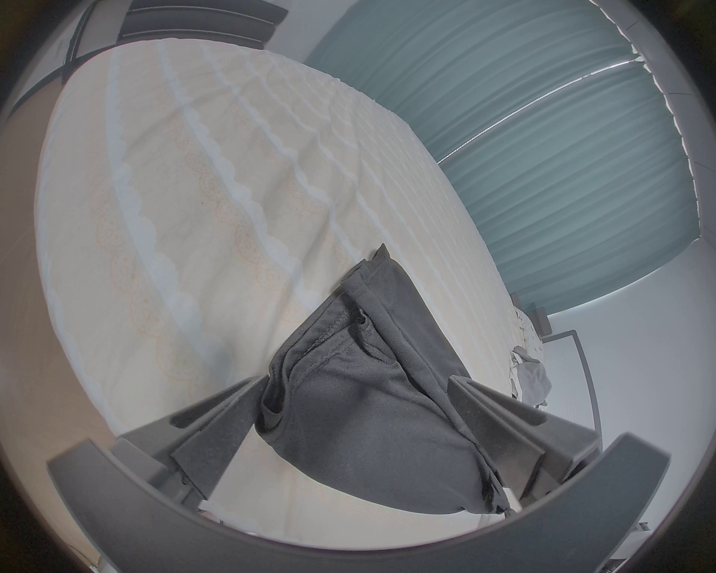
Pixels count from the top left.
Depth-wise, which is further back, pixel column 496, row 238 or pixel column 257, row 451? Comparing pixel column 496, row 238 with pixel column 257, row 451, the object at greater depth is pixel column 496, row 238.
How do pixel column 452, row 432 and pixel column 401, row 235 compare, which is closer to the camera? Between pixel column 452, row 432 and pixel column 401, row 235, the one that comes first in depth is pixel column 452, row 432.
Please determine whether pixel column 368, row 199 is closer to the camera than pixel column 429, row 145. yes
What's the camera's distance to pixel column 395, row 298, in mm? The distance between the lens and pixel column 395, row 298 is 187 mm.
